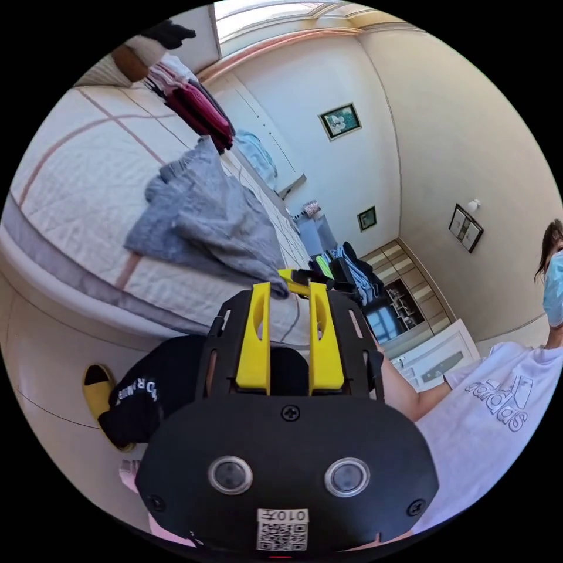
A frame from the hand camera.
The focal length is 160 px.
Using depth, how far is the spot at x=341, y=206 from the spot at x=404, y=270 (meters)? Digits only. 2.33
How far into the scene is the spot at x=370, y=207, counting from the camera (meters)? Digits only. 2.86
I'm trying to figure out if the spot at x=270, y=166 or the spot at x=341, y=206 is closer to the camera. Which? spot at x=270, y=166
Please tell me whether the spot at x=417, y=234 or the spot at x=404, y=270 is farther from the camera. spot at x=404, y=270
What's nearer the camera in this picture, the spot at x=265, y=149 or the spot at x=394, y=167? spot at x=265, y=149
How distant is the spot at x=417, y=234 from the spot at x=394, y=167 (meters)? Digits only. 1.56
